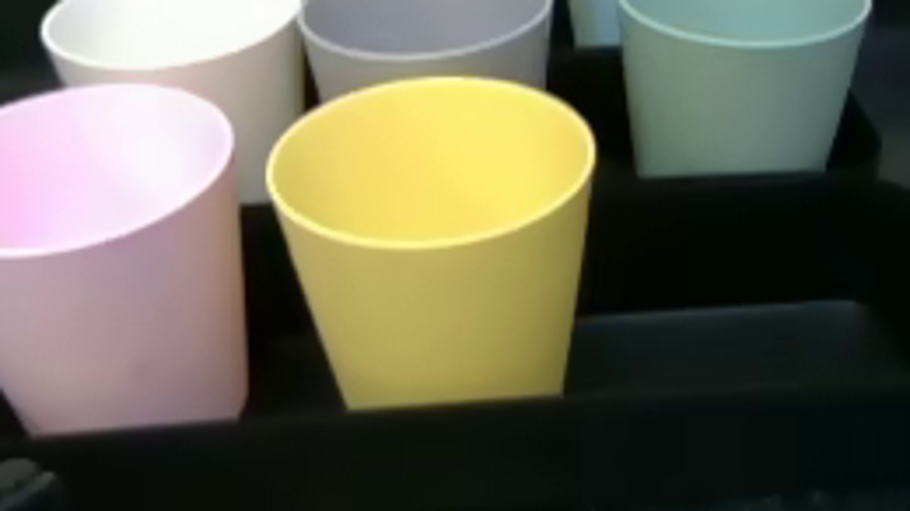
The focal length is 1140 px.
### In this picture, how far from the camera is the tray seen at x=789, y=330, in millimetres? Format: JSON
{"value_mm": 342}

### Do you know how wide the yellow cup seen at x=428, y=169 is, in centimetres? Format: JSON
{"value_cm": 7}

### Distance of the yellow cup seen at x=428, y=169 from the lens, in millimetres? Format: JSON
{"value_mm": 304}

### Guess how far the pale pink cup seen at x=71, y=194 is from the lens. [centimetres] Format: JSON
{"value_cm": 30}

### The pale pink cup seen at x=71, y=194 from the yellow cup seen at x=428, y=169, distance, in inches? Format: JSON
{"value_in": 4}

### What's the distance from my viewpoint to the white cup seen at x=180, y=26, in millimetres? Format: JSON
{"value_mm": 361}

